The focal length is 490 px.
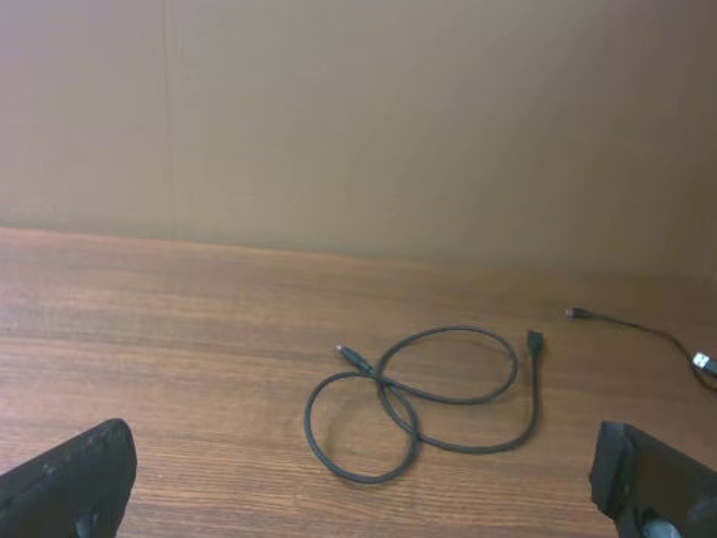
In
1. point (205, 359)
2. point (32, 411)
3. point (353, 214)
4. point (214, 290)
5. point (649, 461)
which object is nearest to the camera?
point (649, 461)

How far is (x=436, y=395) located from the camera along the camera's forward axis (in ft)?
1.304

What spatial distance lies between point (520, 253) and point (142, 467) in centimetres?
51.1

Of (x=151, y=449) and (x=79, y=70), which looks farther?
(x=79, y=70)

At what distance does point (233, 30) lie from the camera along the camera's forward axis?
54.0 centimetres

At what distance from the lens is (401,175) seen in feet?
1.989

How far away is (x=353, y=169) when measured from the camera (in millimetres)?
605

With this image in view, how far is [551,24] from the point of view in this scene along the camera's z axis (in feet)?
1.734

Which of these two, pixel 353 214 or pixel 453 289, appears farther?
pixel 353 214

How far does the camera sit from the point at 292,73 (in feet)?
1.832

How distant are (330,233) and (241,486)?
1.262 feet

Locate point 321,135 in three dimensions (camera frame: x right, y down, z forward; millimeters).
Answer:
(-44, -162, 588)

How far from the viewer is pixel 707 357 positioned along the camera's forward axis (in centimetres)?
46.2

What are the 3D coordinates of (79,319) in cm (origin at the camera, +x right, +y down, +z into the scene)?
(-26.0, 4.7, 45.7)

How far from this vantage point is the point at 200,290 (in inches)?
20.54

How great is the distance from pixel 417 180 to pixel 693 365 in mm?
360

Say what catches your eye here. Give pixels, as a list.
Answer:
- looped cable [421,392]

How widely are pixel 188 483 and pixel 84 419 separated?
10.1 cm
